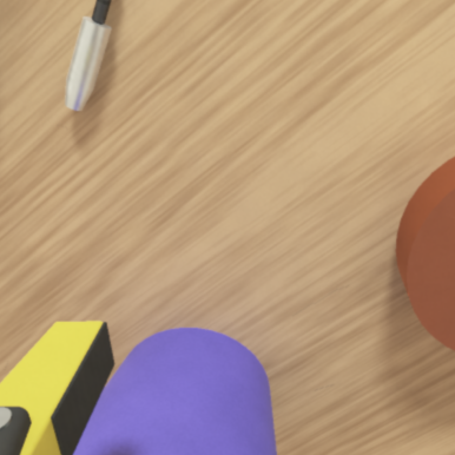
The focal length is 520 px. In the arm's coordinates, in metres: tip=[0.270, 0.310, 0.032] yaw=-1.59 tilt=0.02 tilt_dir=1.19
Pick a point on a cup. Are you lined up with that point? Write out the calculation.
Cup: pixel (175, 444)
Where the gripper would land: (303, 195)
Error right in the image ~ -0.032 m
Error up in the image ~ -0.043 m
Image right, in the arm's axes = (cos(yaw), sin(yaw)) = (cos(-1.59), sin(-1.59)) = (-0.019, -1.000)
Image up, in the arm's axes = (-sin(yaw), cos(yaw)) = (1.000, -0.019)
Move = error right * image right + error up * image up = -0.032 * (-0.019, -1.000) + (-0.043) * (1.000, -0.019) = (-0.042, 0.033) m
New position = tip + move = (0.270, 0.310) + (-0.042, 0.033) = (0.228, 0.343) m
Length of the move = sqrt((-0.042)**2 + 0.033**2) = 0.053 m
Lined up (within 0.02 m)? 0.053 >= 0.02, so no
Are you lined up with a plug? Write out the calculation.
Plug: pixel (90, 46)
Where the gripper would land: (303, 195)
Error right in the image ~ -0.056 m
Error up in the image ~ 0.045 m
Image right, in the arm's axes = (cos(yaw), sin(yaw)) = (cos(-1.59), sin(-1.59)) = (-0.019, -1.000)
Image up, in the arm's axes = (-sin(yaw), cos(yaw)) = (1.000, -0.019)
Move = error right * image right + error up * image up = -0.056 * (-0.019, -1.000) + 0.045 * (1.000, -0.019) = (0.046, 0.055) m
New position = tip + move = (0.270, 0.310) + (0.046, 0.055) = (0.316, 0.365) m
Length of the move = sqrt(0.046**2 + 0.055**2) = 0.072 m
Lined up (within 0.02 m)? 0.072 >= 0.02, so no
